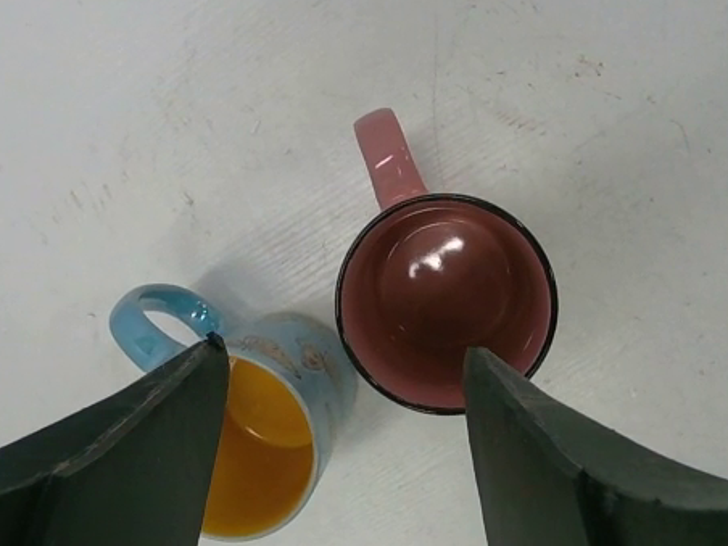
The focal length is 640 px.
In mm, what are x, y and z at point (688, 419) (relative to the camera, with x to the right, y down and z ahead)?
(180, 81, 347)

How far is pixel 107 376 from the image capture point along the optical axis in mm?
391

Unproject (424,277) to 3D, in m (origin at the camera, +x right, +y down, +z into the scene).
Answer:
(0.034, 0.003, 0.357)

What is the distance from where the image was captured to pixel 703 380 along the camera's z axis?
1.131 feet

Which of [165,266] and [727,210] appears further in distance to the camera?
[165,266]

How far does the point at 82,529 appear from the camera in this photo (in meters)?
0.076

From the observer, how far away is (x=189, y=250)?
37.8 centimetres

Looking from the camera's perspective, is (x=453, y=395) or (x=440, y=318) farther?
(x=440, y=318)

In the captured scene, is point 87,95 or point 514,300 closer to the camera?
point 514,300

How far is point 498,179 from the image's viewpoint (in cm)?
35.2

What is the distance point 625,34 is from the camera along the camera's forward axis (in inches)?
13.28

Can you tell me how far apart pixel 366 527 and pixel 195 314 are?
163mm

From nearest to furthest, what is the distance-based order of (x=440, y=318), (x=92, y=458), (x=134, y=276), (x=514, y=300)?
(x=92, y=458) → (x=514, y=300) → (x=440, y=318) → (x=134, y=276)

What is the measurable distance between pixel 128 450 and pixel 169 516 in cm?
2.5

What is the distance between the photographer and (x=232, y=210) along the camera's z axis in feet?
1.224

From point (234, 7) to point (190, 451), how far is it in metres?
0.308

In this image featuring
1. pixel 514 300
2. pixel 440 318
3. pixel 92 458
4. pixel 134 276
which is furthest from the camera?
pixel 134 276

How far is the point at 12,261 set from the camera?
1.292 feet

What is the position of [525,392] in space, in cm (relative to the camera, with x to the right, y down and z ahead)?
(2.8, 2.1, 10.9)

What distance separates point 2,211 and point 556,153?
1.098 ft

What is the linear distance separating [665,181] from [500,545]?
285 mm

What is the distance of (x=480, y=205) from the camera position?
240mm

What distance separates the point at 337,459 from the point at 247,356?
0.142 meters
